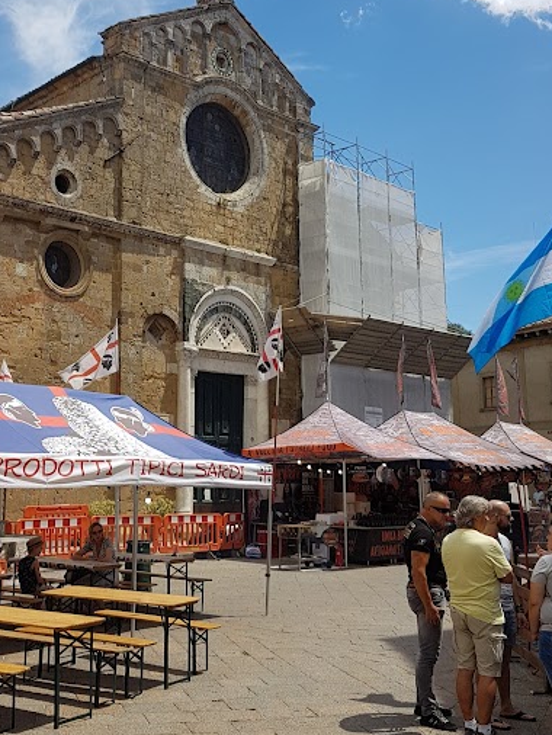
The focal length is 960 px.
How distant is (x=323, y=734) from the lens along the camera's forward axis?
693 centimetres

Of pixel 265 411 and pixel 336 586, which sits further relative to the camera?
pixel 265 411

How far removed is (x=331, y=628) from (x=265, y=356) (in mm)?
6501

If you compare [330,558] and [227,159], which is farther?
[227,159]

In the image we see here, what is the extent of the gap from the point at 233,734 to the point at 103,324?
15098 mm

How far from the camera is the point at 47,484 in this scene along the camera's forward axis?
960 cm

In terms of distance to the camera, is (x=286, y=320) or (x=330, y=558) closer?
(x=330, y=558)

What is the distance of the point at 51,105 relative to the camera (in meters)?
23.3

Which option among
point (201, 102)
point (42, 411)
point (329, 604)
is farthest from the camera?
point (201, 102)

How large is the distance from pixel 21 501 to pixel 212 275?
7431 mm

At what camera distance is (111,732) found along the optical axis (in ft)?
23.1

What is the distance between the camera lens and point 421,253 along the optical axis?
1138 inches

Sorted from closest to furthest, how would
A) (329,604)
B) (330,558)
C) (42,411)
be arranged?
1. (42,411)
2. (329,604)
3. (330,558)

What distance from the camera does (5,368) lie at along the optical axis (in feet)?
59.5

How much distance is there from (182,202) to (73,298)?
13.4 feet

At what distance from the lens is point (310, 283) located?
25.6 m

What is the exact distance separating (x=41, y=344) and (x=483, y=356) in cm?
1113

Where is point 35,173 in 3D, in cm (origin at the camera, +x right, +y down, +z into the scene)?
(-511, -412, 2005)

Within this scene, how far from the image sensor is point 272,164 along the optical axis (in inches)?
1012

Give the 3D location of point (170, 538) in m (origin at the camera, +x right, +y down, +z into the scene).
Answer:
(-2.08, 3.33, 19.13)

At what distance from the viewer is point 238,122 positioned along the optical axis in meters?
25.3

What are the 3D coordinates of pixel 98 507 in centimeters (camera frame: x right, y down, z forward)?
(-374, 293, 2034)

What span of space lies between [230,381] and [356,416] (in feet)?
13.9
